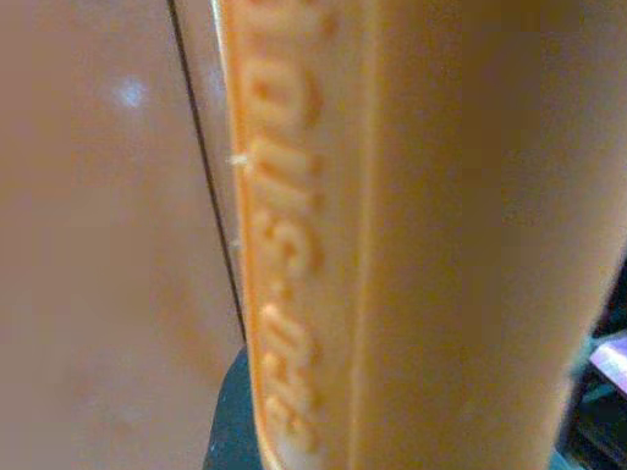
(1) Quick one: pixel [594, 338] nearer the lens than pixel [301, 426]? Format: JSON
Solution: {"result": false}
(2) what depth is pixel [392, 109] at
Report lengths in centimetres. Format: JSON
Solution: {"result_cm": 4.5}
(3) In terms of depth, which comes first from the camera: pixel [303, 449] or pixel [51, 6]? Format: JSON
Solution: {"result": "pixel [303, 449]"}
(4) What's the depth to pixel [150, 176] in centimetres? Format: JSON
Solution: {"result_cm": 51.6}
